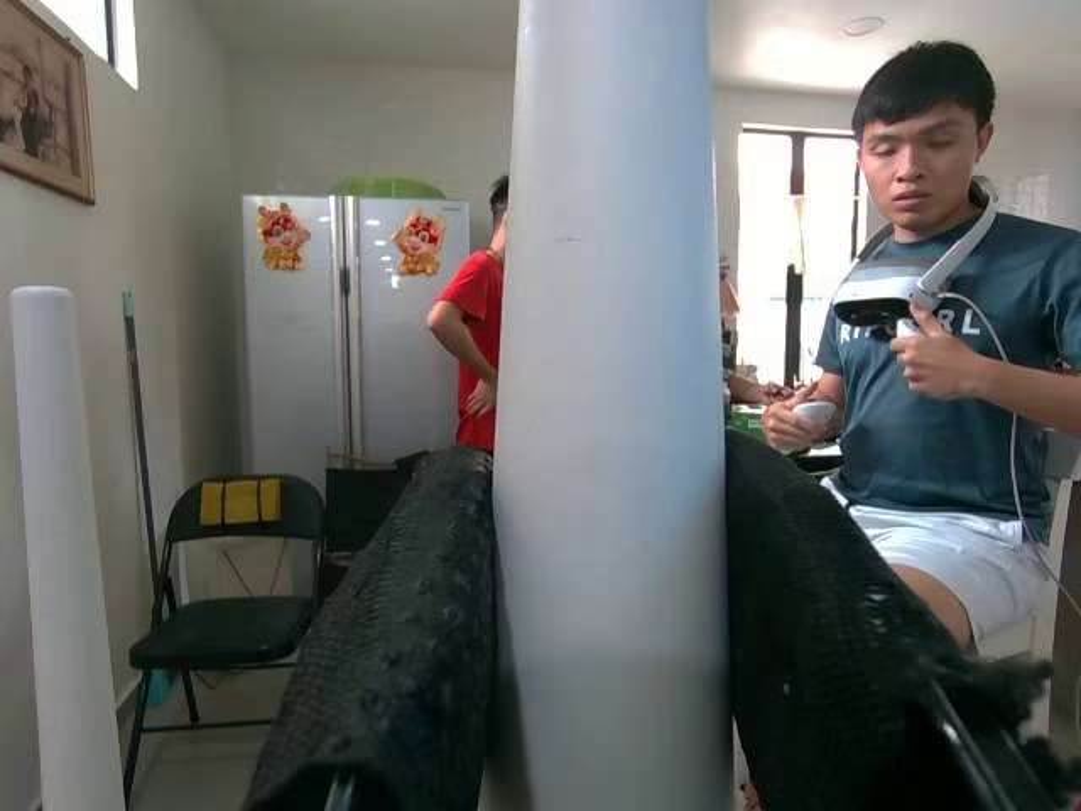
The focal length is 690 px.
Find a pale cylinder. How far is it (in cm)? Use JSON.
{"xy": [610, 440], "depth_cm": 8.0}
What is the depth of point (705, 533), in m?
0.08
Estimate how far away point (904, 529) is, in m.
1.16
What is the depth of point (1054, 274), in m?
1.01
